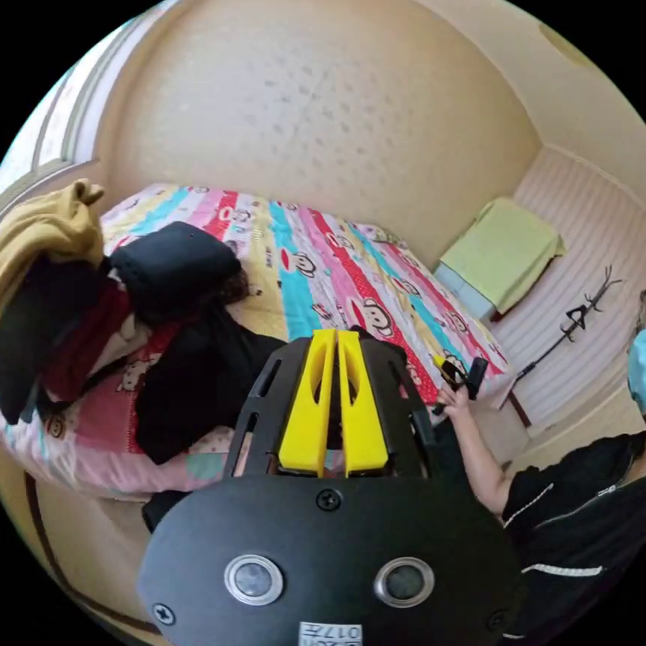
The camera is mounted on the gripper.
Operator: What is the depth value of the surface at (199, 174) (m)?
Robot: 1.20 metres
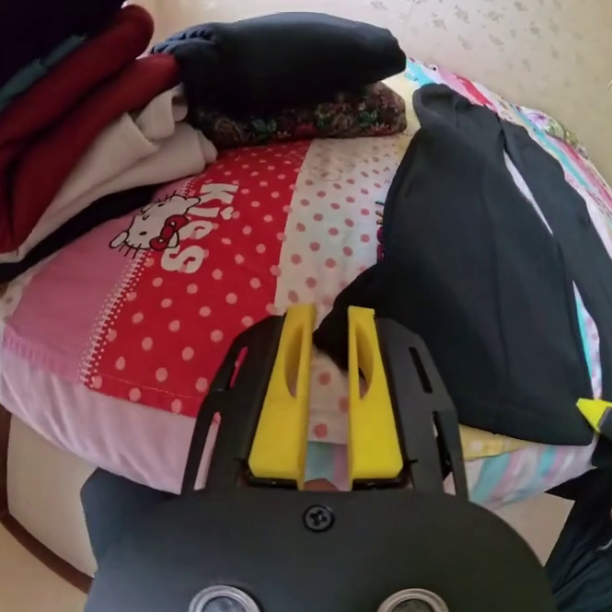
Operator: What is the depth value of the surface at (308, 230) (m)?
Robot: 0.22 metres
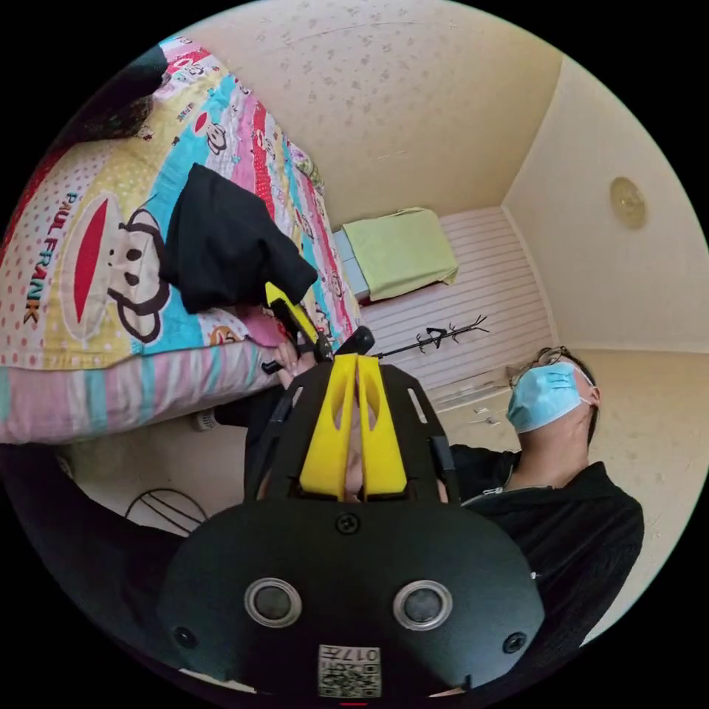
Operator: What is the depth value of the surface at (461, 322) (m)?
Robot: 2.54 metres
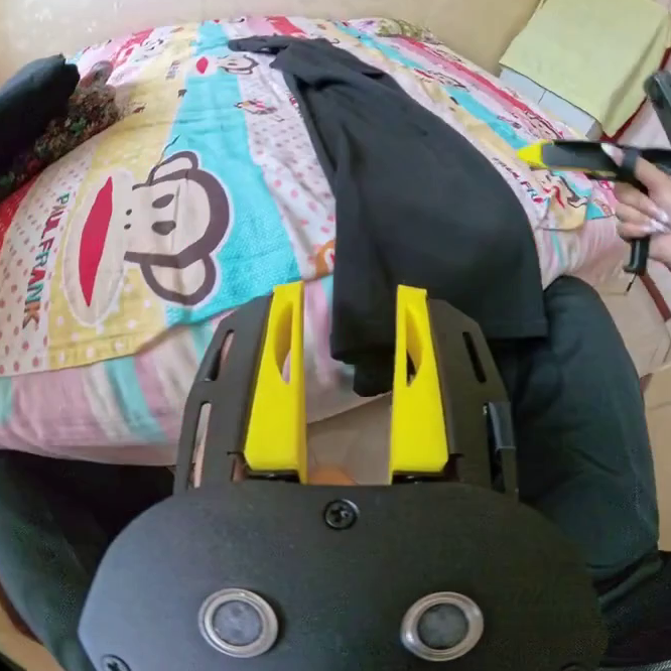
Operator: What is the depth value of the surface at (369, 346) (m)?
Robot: 0.25 metres
